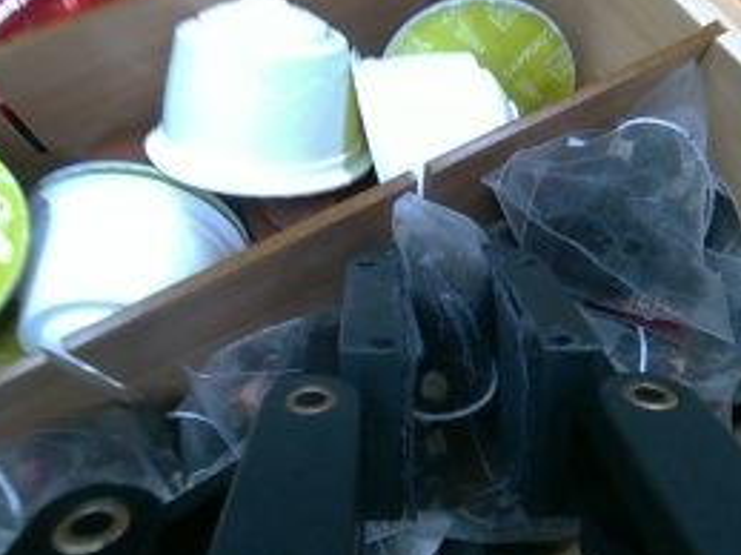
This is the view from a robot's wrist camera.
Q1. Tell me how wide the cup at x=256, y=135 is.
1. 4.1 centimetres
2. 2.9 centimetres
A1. 1

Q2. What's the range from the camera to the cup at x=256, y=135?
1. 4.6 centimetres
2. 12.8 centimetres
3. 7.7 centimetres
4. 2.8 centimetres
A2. 2

